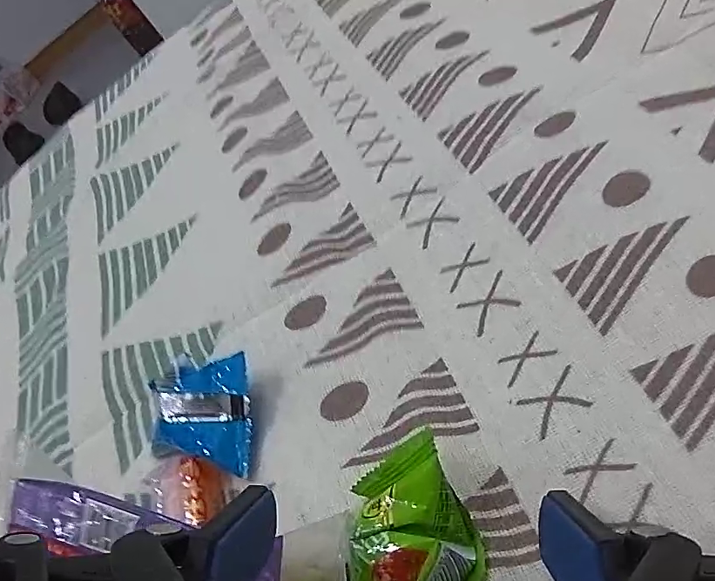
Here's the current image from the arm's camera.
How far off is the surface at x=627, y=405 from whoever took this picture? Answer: 16.2 cm.
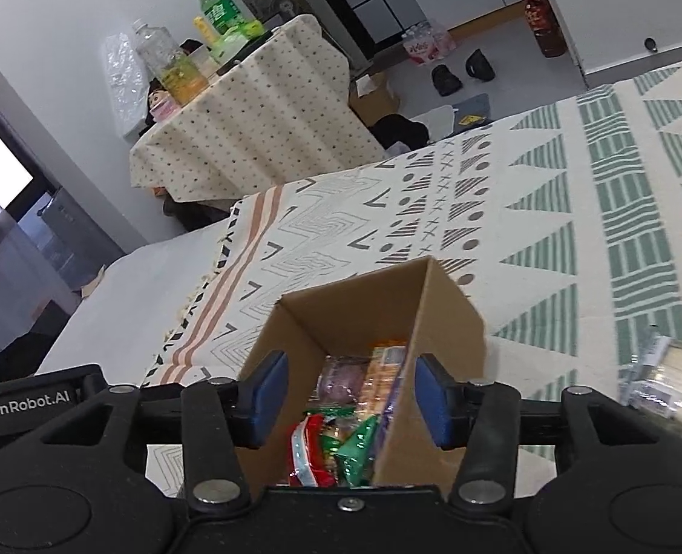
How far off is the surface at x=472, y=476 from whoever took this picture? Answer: 6.1 cm.
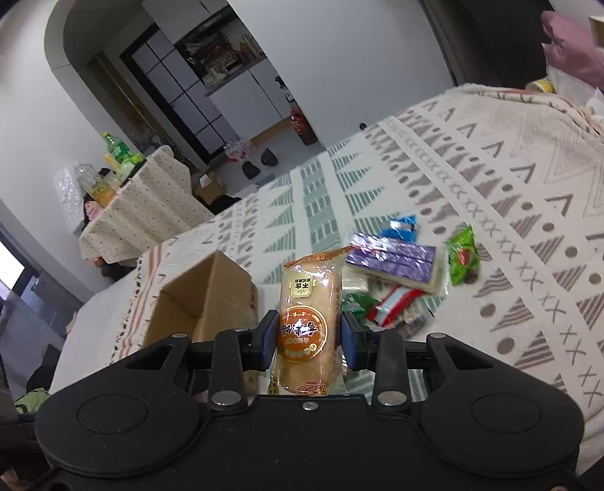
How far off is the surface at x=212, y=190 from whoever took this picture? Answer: 207.9 cm.
